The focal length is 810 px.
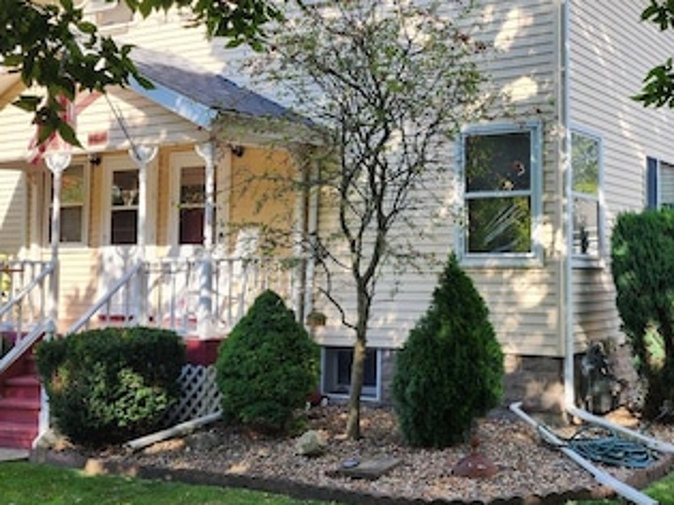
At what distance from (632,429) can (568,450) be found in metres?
1.59

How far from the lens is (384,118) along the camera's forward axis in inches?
313

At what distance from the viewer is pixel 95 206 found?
12887 mm

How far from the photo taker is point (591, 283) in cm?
980

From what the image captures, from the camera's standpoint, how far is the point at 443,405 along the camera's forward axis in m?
7.63

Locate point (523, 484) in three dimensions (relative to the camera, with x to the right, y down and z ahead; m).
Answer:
(1.55, 1.91, 6.70)

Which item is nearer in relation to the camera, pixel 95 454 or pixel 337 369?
pixel 95 454

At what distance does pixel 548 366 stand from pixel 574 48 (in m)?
3.79

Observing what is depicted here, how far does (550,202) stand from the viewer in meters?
9.12

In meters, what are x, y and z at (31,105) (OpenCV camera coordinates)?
(-1.29, -0.64, 3.67)

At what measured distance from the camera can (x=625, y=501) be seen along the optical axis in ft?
20.5

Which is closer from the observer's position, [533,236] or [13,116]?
[533,236]

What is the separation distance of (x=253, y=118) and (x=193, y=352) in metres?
2.74

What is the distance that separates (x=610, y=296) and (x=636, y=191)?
5.68 feet

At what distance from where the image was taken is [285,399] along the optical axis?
8.23 metres

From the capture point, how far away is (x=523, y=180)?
30.8 ft

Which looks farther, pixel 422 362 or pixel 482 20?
pixel 482 20

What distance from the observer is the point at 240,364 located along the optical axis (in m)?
8.29

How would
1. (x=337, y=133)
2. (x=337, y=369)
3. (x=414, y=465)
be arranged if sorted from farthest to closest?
(x=337, y=369)
(x=337, y=133)
(x=414, y=465)

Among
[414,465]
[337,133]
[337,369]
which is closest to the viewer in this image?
[414,465]

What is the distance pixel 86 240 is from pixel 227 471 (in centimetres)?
647

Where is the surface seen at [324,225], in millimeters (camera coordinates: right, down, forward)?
(-139, -365, 10822)

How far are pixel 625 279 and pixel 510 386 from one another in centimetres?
198
